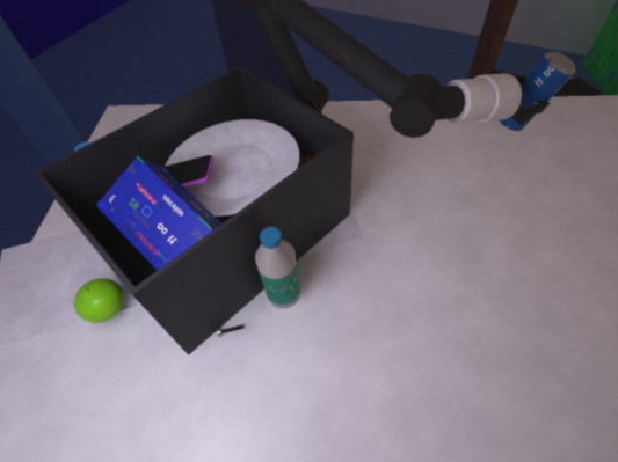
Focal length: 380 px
What depth does the camera see the bottle at pixel (277, 269) at? Round it. Say it as you would aloud.
fifty-eight centimetres
Could you tell me how far apart the point at (52, 212) and the bottle at pixel (277, 269) really are? Round it. Say it as you would aloud.
fifty-eight centimetres
In this image, which is closer: the plate at pixel (239, 162) or the box at pixel (155, 212)?
the box
Please report the distance between the lens and the point at (389, 339). Round it. Say it as you would aloud.
sixty-four centimetres
